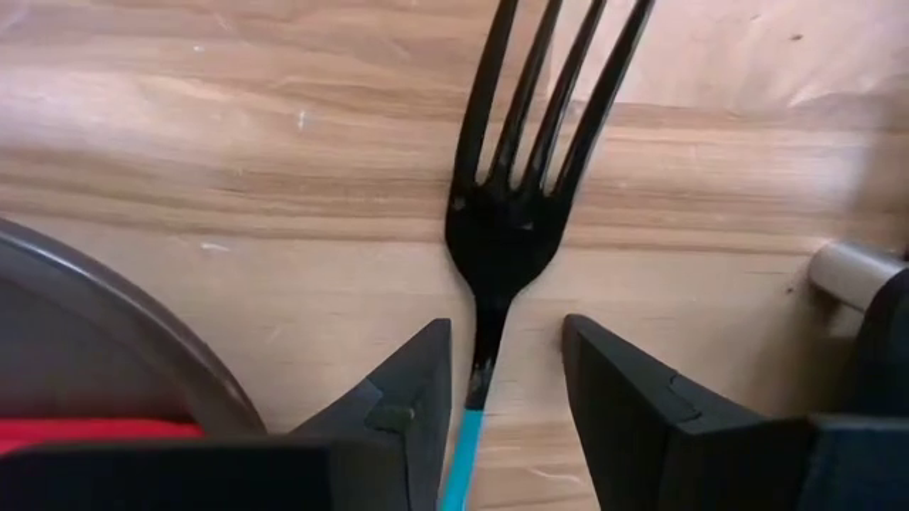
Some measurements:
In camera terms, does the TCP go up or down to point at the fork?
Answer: up
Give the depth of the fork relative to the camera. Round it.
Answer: 4 inches
